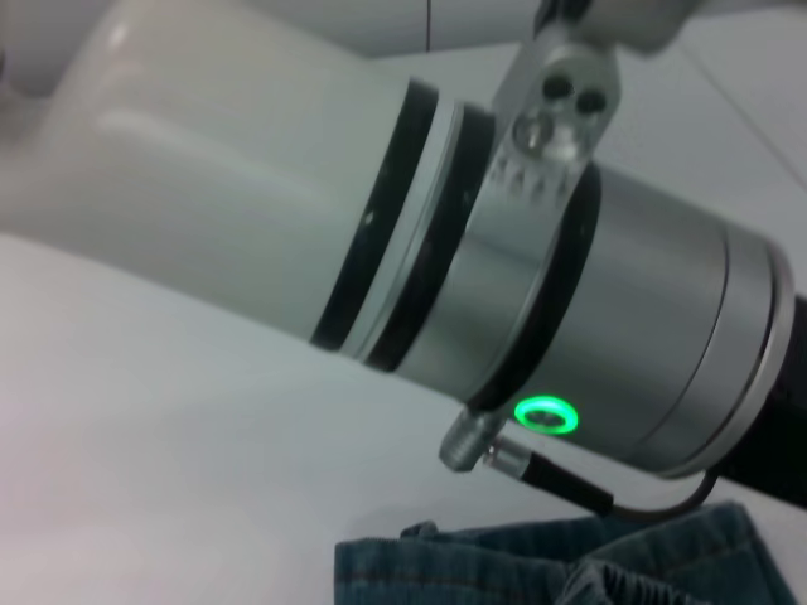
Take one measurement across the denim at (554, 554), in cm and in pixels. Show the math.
Actual size ≈ 18.2 cm
Edge pixels: (336, 554), (768, 554)
Apparent size = 768 - 336 = 432 px
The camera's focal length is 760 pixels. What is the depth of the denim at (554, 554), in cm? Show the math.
Distance = focal length · actual size / apparent size = 760 · 18.2 / 432 = 32.0 cm
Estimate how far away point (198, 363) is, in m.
0.398
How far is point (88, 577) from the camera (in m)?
0.318
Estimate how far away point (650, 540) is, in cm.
32.9
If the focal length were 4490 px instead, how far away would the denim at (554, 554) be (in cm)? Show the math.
Distance = focal length · actual size / apparent size = 4490 · 18.2 / 432 = 189.2 cm
